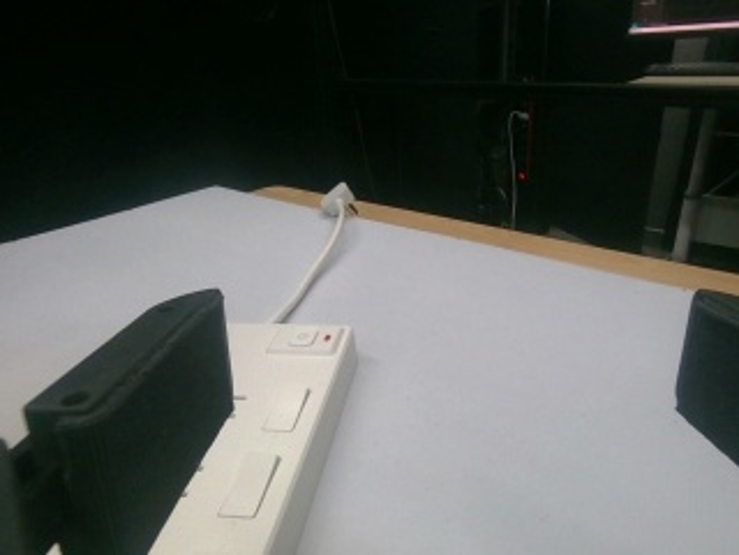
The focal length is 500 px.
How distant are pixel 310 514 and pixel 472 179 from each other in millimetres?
1584

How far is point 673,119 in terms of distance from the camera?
160.2 cm

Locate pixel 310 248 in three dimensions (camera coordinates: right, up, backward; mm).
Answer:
(-55, 27, -484)

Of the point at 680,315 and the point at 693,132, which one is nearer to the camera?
the point at 680,315

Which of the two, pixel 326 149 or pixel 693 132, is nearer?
pixel 326 149

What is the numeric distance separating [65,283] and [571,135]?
1928 mm

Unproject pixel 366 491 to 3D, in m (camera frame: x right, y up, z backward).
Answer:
(-0.001, -0.095, -0.222)

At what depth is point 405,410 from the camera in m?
0.27

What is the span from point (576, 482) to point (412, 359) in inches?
4.79

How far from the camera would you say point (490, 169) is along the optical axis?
1.96m

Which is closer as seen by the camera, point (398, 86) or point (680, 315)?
point (680, 315)

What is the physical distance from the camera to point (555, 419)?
255mm

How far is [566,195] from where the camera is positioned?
204.2 cm

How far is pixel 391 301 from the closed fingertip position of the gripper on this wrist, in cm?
26.9

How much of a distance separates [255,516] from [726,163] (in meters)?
2.15

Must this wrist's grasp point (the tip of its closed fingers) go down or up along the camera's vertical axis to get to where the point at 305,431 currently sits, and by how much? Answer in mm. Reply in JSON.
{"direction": "down", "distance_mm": 62}

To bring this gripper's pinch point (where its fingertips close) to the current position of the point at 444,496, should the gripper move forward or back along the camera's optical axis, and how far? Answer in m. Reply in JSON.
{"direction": "forward", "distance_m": 0.105}

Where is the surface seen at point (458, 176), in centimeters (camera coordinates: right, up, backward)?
(30.1, 33.8, -167.7)

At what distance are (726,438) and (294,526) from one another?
0.16 metres

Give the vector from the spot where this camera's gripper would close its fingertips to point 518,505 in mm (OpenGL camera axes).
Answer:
(48, -90, -98)

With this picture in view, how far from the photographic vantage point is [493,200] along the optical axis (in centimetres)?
201.5

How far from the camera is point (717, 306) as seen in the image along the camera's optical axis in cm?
8.1

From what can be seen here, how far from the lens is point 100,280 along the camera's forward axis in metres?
0.44

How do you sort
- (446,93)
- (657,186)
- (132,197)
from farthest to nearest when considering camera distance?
(657,186), (446,93), (132,197)

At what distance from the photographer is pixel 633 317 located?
340mm

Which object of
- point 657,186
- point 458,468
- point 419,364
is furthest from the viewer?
point 657,186

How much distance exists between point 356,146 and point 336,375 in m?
1.36
